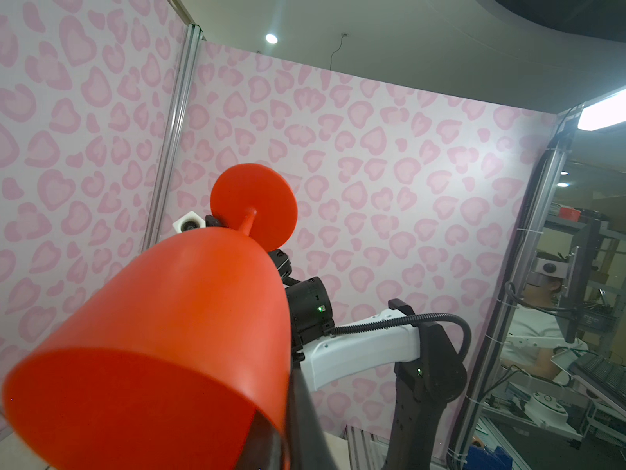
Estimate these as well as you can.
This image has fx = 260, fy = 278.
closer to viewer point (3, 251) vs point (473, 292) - Point (3, 251).
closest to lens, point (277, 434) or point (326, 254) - Point (277, 434).
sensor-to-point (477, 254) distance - 30.8 in.
